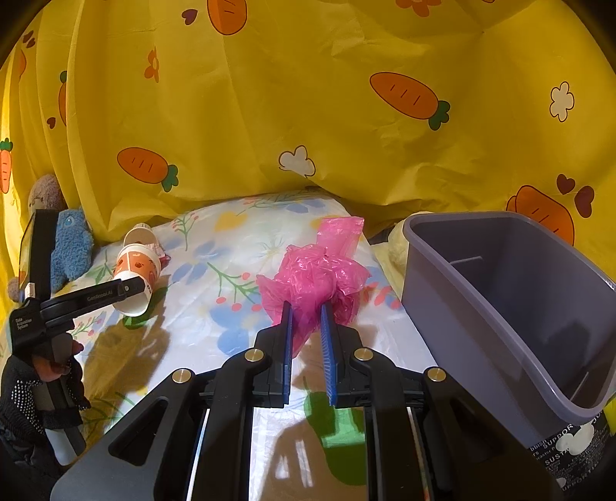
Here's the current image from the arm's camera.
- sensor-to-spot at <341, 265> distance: 5.0 in
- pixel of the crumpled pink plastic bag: <316, 278>
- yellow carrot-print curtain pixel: <308, 96>
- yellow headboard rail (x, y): not in view
